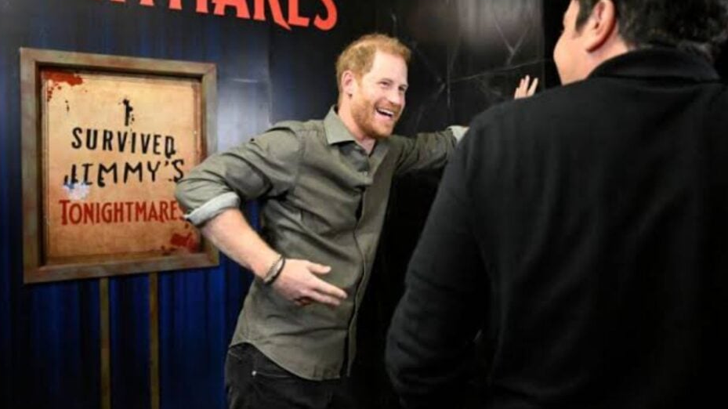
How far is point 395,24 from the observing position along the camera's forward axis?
2.59 meters

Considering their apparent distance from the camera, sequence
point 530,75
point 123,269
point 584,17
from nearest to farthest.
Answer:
point 584,17
point 530,75
point 123,269

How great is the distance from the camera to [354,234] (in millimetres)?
2001

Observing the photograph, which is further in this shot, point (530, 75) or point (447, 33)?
point (447, 33)

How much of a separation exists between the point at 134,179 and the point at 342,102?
0.88 meters

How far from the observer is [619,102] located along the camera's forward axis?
0.84 metres

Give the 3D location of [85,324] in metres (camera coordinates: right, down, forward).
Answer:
(-1.02, 0.44, 2.27)

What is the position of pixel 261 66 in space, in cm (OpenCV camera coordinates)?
(-42, -57, 256)

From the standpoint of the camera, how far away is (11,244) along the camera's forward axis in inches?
84.3

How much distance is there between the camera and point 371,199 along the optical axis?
80.6 inches

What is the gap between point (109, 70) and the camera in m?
2.29

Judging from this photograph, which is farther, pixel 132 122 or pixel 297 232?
pixel 132 122

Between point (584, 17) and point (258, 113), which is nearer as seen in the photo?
point (584, 17)

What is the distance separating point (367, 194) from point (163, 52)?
101 centimetres

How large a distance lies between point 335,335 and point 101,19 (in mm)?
1419

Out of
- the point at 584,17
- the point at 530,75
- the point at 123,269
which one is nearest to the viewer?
the point at 584,17

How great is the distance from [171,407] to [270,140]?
1.23 m

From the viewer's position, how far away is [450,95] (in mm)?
2326

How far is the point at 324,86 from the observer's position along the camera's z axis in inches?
105

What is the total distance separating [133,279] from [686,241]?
205 centimetres

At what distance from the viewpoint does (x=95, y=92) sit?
7.46 feet

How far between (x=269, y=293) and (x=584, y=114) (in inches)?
51.3

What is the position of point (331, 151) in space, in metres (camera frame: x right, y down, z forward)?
(-0.10, -0.17, 1.97)
